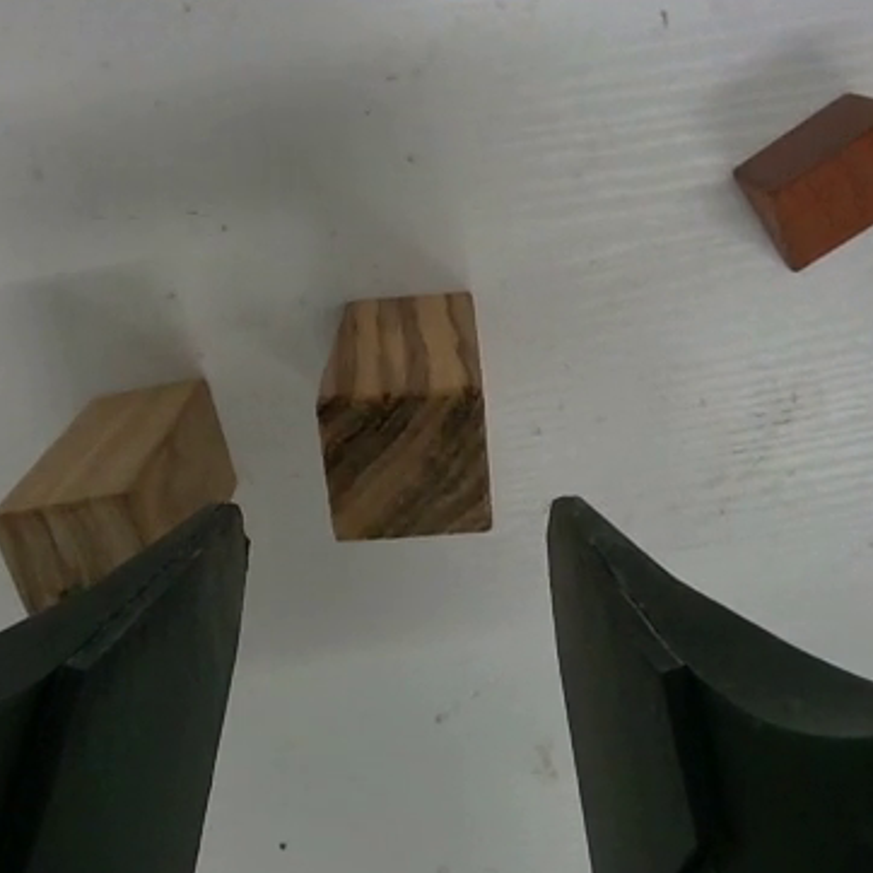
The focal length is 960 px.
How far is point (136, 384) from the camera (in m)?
0.230
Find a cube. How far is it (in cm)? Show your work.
Position in the image: (406, 416)
Opposite edges: (316, 421), (485, 411)
Size in the image = √((485 - 316)² + (421 - 411)²) = 169 px
Actual size ≈ 3.0 cm
Distance from the camera = focal length · actual size / size in the image = 960 · 3.0 / 169 = 17.0 cm
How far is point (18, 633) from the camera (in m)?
0.092
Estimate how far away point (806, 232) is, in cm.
20.0
